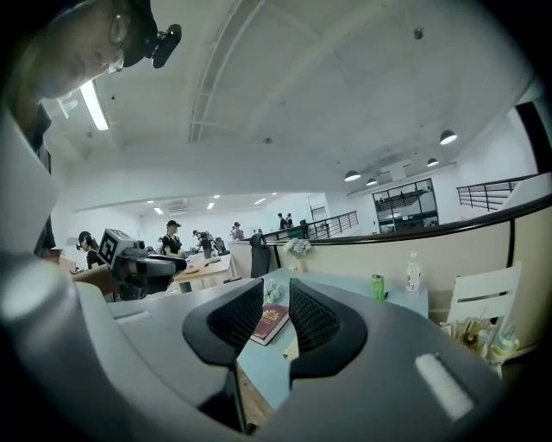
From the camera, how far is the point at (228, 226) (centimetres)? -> Somewhere near 575.1 cm.
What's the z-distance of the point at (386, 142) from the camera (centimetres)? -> It's about 344.7 cm away.
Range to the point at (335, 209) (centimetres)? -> About 571.0 cm.
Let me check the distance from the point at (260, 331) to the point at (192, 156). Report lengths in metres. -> About 3.243 m, straight-line.
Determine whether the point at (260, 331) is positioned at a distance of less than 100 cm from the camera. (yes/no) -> Yes
